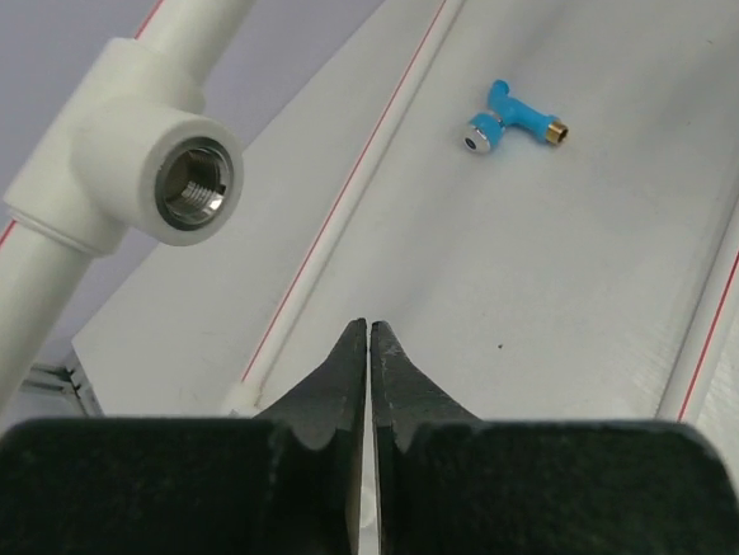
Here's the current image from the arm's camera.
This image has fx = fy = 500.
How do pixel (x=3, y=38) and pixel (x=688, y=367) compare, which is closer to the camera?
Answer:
pixel (x=688, y=367)
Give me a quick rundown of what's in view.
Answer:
A white surface has a small tap lying on it, with white pipes marked by thin red lines around it. In the upper left, one pipe has a tee fitting with an open threaded port. Two dark gripper fingers come in from the bottom of the frame.
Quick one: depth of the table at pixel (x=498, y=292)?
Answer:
about 0.477m
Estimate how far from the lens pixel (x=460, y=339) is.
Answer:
about 0.475m
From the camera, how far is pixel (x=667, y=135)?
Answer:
about 0.464m
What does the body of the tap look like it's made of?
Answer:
It looks like blue plastic.
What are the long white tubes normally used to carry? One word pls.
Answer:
Water
